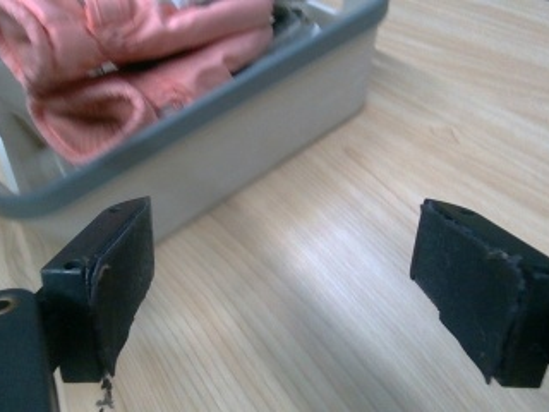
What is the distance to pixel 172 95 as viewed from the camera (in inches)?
7.76

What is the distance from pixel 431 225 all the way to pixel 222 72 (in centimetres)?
15.5

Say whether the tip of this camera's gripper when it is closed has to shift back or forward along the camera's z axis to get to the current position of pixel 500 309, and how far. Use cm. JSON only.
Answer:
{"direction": "back", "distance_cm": 4.0}

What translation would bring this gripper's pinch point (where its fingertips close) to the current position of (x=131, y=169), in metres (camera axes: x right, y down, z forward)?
(-0.072, -0.025, 0.069)

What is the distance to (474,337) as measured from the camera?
0.262 feet

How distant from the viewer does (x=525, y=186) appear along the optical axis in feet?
0.779

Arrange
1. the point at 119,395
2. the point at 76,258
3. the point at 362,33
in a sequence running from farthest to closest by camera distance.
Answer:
the point at 362,33 → the point at 119,395 → the point at 76,258

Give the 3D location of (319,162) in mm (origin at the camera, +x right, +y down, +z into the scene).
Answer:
(32, -31, 270)

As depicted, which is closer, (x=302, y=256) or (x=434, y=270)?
(x=434, y=270)

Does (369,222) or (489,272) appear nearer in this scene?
(489,272)

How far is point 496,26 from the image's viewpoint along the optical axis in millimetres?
337

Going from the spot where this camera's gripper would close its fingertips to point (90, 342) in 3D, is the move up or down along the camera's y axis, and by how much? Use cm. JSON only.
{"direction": "down", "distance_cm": 1.8}

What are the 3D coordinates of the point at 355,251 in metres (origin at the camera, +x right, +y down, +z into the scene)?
(0.048, 0.027, 0.225)

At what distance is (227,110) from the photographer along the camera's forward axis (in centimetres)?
19.5

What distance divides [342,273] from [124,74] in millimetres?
164

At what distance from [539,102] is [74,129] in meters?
0.308

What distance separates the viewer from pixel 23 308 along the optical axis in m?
0.058

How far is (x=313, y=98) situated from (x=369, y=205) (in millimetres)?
77

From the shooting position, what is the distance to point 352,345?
0.194 meters

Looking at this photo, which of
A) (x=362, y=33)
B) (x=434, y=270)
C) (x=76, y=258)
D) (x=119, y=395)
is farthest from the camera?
(x=362, y=33)

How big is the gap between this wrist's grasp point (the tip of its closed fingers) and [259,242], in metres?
0.125

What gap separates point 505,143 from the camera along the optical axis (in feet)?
0.850

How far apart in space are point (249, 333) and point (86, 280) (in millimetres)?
152

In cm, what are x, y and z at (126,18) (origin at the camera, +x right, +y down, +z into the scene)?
(-7.4, -9.3, 17.9)

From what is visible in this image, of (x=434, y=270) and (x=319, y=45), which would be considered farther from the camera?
(x=319, y=45)

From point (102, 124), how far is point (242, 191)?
0.104m

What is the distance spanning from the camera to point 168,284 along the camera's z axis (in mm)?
226
